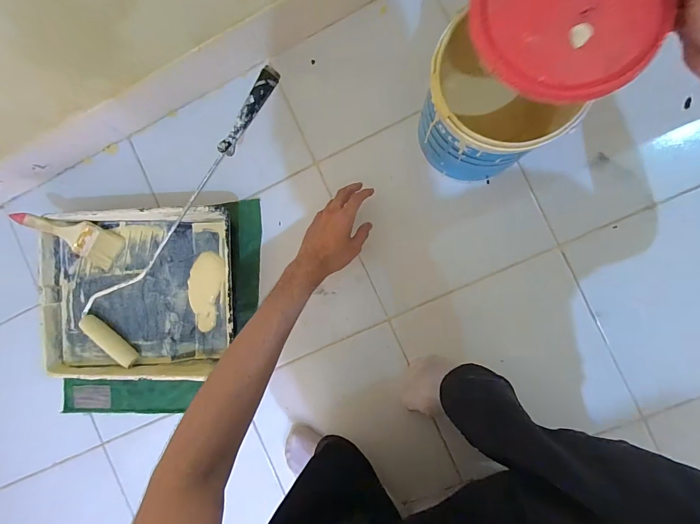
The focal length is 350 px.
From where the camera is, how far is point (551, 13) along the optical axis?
33.8 cm

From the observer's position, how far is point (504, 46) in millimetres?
336

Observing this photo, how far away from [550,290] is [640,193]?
0.655 ft

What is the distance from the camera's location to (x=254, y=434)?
0.599 m

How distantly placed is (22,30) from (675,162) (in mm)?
873

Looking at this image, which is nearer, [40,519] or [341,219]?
[341,219]

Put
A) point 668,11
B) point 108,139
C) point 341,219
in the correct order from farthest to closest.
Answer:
point 108,139 > point 341,219 > point 668,11

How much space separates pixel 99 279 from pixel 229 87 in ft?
1.379

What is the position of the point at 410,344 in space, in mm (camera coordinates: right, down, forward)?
(101, 142, 600)

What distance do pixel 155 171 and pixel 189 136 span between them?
0.298 feet

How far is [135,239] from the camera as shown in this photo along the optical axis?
0.596 meters

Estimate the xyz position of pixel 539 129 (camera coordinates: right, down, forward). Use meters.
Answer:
(0.268, -0.188, 0.516)

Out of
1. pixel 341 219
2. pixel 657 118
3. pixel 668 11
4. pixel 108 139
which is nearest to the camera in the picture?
pixel 668 11

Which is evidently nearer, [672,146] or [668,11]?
[668,11]

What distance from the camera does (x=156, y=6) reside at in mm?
447

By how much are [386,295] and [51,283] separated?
60.0 cm

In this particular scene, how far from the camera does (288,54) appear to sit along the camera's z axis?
58.9 centimetres

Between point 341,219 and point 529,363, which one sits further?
point 529,363

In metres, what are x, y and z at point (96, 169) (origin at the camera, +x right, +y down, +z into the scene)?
(-0.477, -0.173, 0.627)

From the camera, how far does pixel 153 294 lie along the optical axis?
0.604m

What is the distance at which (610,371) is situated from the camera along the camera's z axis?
57.1 centimetres

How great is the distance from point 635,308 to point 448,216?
12.72 inches

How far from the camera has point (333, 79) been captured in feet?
2.046
